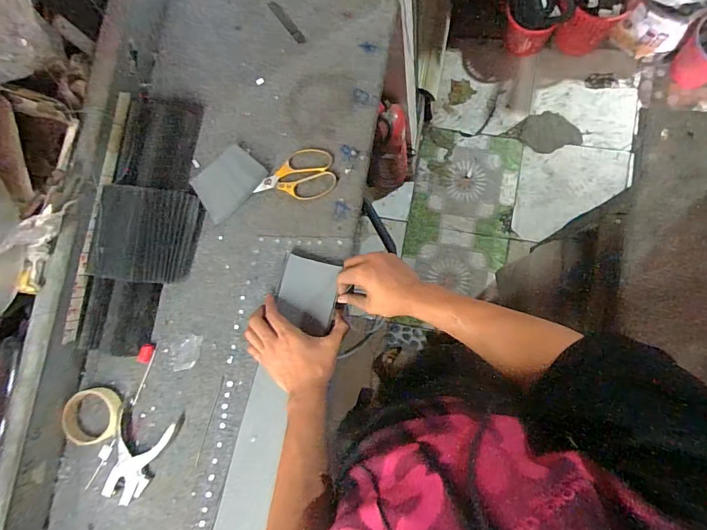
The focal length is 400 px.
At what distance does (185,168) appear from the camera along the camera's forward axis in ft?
2.367

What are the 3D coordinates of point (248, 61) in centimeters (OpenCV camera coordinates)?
(-17.4, -34.9, 71.2)

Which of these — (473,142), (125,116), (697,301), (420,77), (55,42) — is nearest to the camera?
(697,301)

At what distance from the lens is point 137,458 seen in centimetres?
69.8

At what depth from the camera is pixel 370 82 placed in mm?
675

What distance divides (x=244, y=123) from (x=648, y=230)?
25.22 inches

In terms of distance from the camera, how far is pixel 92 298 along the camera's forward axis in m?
0.704

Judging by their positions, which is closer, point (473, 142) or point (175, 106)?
point (175, 106)

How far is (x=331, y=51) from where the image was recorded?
0.698 meters

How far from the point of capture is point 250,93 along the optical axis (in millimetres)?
710

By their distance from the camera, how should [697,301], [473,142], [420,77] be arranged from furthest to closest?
[473,142]
[420,77]
[697,301]

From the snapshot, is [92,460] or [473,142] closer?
[92,460]

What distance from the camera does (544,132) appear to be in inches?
58.01

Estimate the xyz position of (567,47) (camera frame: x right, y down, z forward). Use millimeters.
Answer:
(788, -801, 1415)

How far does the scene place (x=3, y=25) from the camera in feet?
1.875

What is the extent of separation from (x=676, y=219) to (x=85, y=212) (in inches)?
33.88

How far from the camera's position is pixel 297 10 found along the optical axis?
0.716 metres

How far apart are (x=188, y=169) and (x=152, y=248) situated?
14.6 cm

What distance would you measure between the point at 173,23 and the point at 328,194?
0.390 metres

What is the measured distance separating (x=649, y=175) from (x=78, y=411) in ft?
3.106

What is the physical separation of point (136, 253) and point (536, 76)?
147.5cm

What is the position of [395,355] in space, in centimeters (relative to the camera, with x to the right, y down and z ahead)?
(16.0, 32.9, 147.1)

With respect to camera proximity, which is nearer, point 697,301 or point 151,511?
point 697,301
